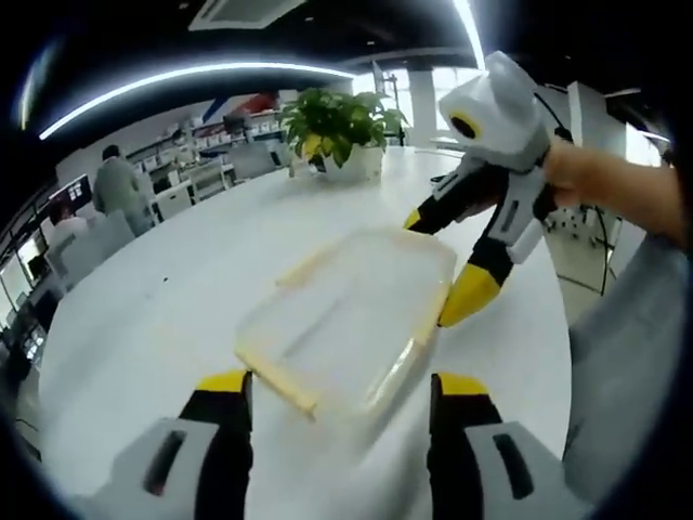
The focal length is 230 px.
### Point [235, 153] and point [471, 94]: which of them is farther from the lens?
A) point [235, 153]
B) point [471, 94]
A)

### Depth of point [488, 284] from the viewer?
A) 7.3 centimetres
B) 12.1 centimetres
B)

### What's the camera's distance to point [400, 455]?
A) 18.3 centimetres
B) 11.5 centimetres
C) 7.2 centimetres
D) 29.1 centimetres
B)

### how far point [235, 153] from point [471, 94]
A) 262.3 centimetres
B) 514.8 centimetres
A)

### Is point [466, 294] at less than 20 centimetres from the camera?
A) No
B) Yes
B)

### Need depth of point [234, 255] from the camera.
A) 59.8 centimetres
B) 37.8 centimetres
B)

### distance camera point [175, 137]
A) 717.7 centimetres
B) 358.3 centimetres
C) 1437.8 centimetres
B)

